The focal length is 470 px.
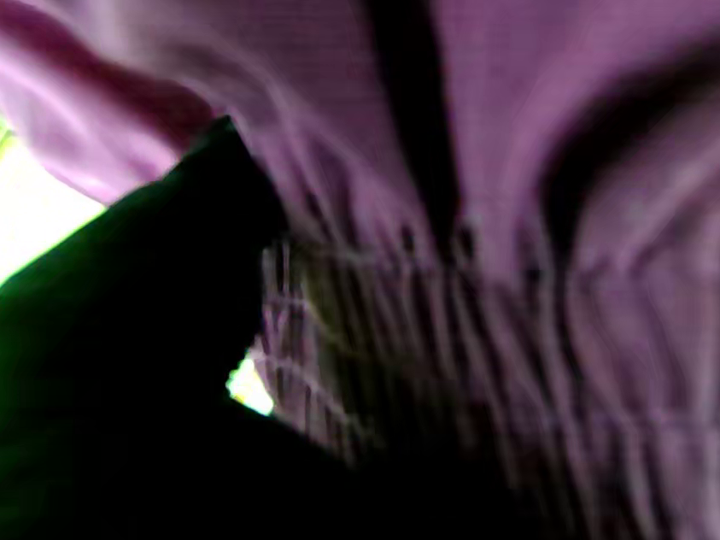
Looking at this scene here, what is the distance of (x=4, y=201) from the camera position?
615 mm

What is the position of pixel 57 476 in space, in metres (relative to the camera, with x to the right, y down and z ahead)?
(-0.034, 0.023, 0.056)

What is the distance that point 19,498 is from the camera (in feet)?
0.176

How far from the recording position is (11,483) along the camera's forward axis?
0.055 meters

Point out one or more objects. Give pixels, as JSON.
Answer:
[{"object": "gathered elastic waistband", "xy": [504, 328]}]

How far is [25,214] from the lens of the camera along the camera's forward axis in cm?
61.1

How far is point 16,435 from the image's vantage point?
5.7 cm

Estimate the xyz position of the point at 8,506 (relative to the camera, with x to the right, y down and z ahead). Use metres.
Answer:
(-0.037, 0.025, 0.053)

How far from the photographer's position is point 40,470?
56mm

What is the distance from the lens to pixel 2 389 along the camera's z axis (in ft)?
0.197

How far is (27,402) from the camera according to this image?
0.059m
